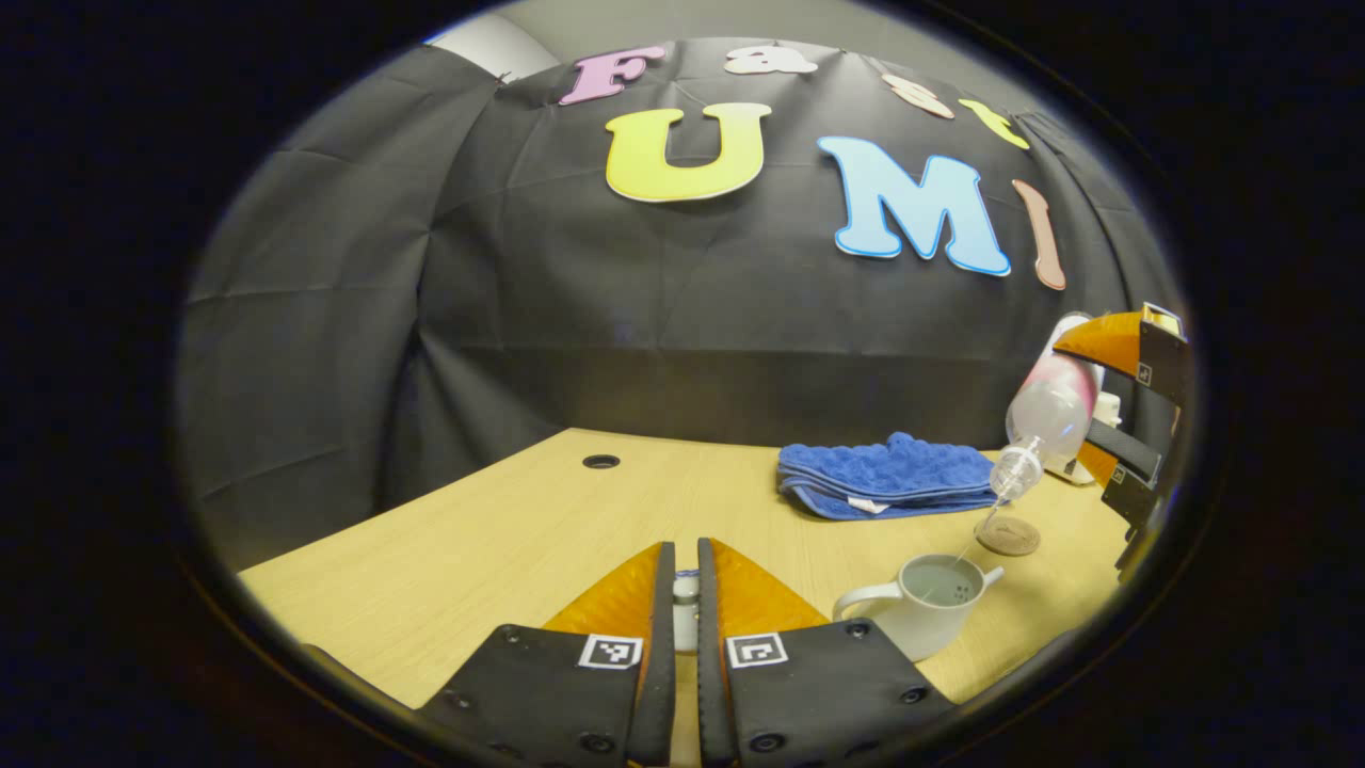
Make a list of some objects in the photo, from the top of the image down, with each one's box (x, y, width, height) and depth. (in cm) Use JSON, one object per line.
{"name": "yellow letter", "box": [606, 102, 165, 101], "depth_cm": 50.9}
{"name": "blue towel", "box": [778, 432, 218, 87], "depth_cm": 35.3}

